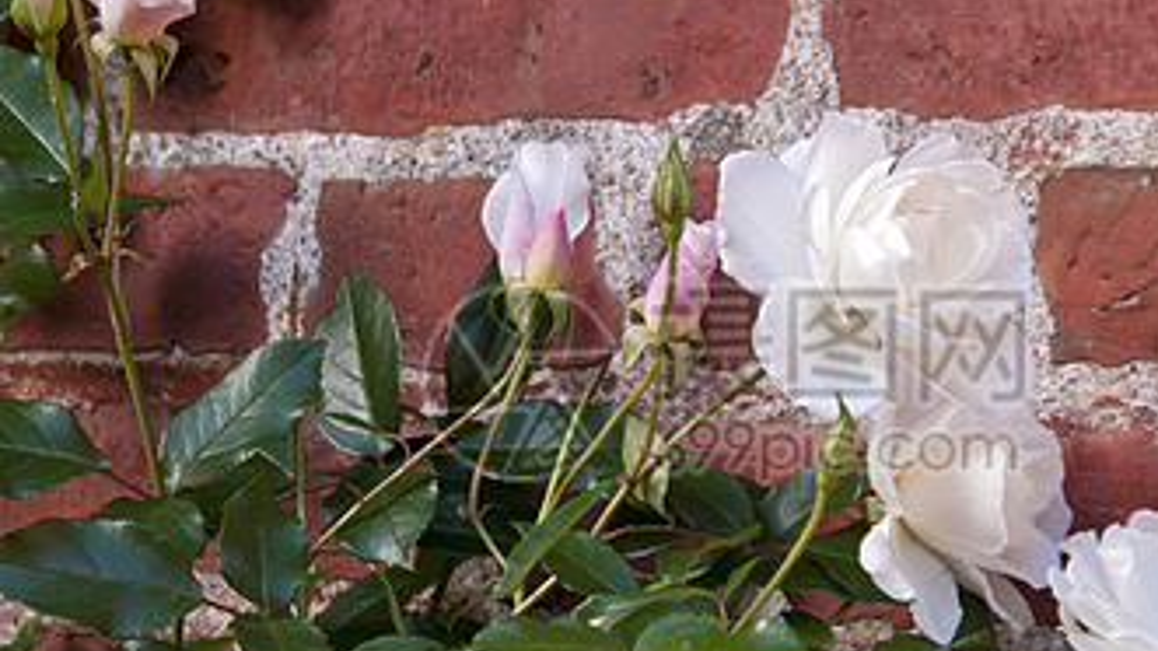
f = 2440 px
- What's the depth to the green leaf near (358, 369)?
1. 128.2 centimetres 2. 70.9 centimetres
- 2
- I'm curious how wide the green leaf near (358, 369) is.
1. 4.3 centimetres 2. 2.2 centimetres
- 2
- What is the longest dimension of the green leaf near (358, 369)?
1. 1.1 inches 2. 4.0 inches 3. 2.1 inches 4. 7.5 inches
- 3
